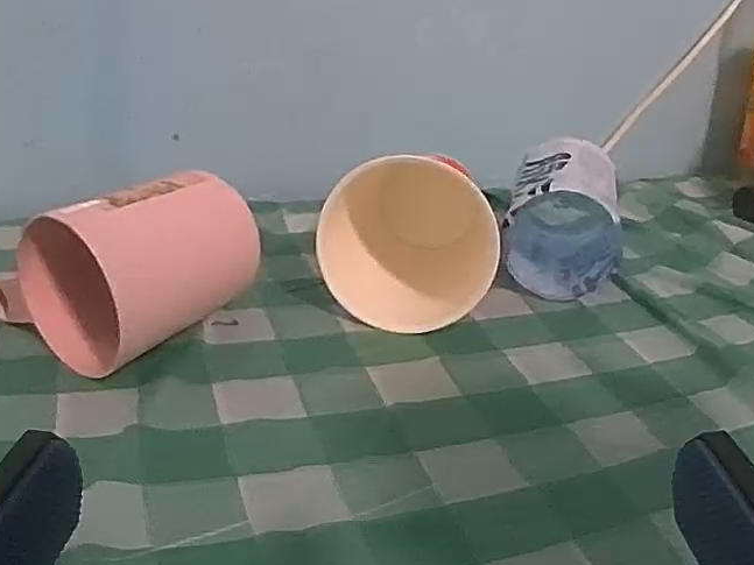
Suppose a robot must pull the pink cup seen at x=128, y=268, not push it, so it lines up with the image centre. Which side of the pink cup should the gripper hold, left or right? right
Compared with panning right, does panning the camera left carry less or more chance of the pink cup blocking the middle of the view? more
